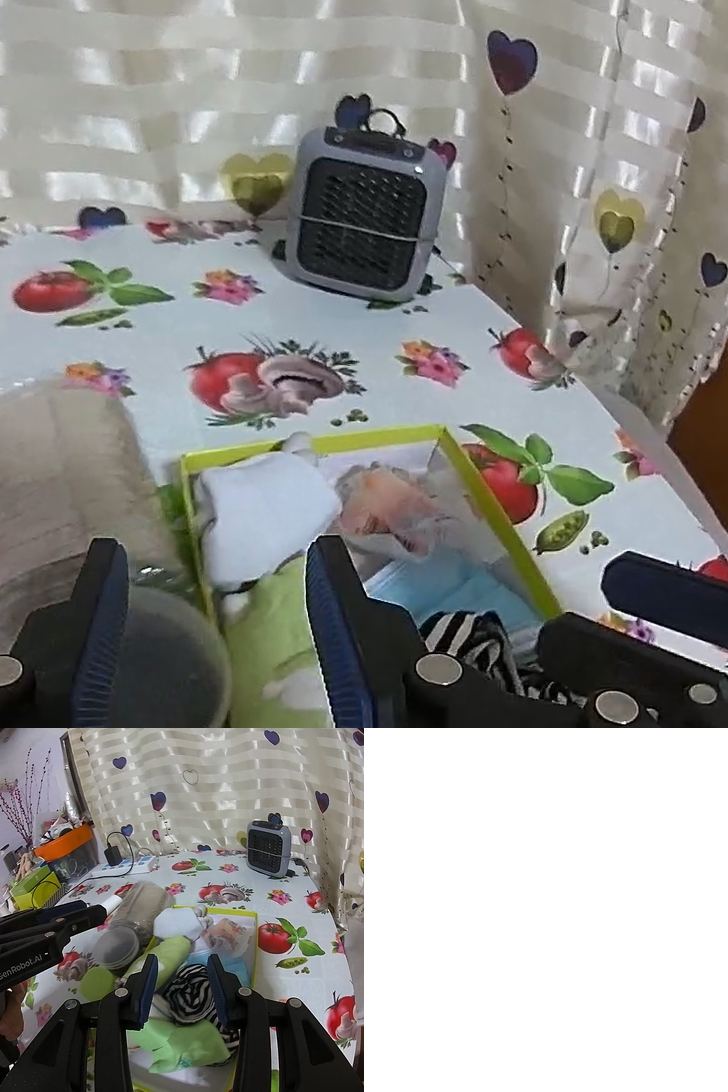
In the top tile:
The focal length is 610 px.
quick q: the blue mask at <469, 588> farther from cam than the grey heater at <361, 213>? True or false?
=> False
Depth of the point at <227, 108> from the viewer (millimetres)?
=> About 501 millimetres.
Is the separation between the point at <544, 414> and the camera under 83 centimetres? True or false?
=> True
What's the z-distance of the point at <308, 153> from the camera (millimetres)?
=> 447 millimetres or so.
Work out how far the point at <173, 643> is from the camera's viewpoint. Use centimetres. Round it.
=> Its depth is about 18 centimetres.
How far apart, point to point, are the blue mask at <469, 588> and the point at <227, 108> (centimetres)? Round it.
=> Around 44 centimetres, point to point.
